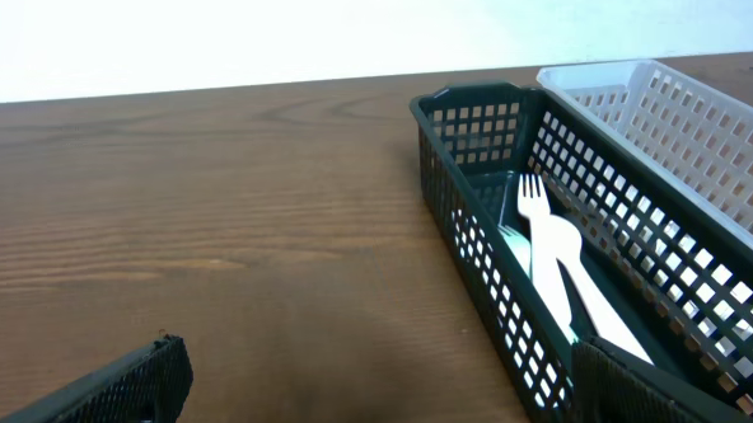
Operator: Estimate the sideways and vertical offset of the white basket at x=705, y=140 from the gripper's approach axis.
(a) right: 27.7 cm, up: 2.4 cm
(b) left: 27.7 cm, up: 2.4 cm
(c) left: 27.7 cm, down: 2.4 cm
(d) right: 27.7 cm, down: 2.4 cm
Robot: (d) right: 27.7 cm, down: 2.4 cm
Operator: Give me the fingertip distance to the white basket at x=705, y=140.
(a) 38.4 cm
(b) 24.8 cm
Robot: (a) 38.4 cm
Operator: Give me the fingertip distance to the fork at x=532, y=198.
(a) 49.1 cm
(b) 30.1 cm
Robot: (b) 30.1 cm
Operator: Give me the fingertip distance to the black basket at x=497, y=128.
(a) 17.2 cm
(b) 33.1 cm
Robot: (b) 33.1 cm
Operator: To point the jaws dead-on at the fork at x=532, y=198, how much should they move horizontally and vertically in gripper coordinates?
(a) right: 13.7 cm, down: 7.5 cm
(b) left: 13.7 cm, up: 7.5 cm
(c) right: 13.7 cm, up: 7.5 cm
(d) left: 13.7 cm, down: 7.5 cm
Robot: (a) right: 13.7 cm, down: 7.5 cm
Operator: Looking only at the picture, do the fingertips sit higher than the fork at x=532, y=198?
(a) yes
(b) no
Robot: (b) no
